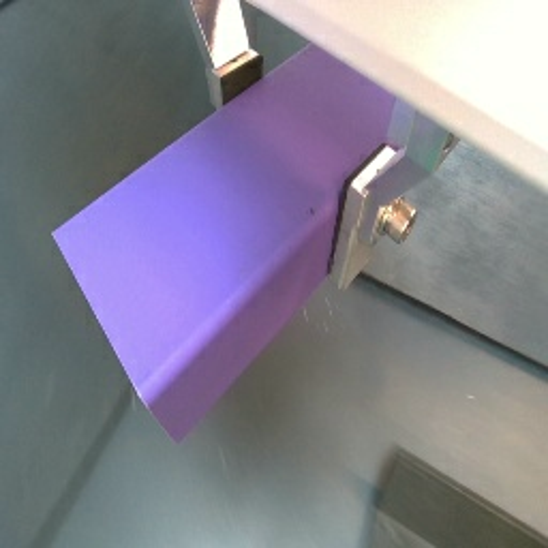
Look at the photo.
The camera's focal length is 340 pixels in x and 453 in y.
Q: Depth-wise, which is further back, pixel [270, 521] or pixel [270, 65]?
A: Pixel [270, 65]
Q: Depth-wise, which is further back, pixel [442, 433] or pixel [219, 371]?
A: Pixel [442, 433]
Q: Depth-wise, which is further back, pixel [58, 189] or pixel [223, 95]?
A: Pixel [58, 189]
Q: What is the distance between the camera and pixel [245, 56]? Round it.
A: 0.15 meters
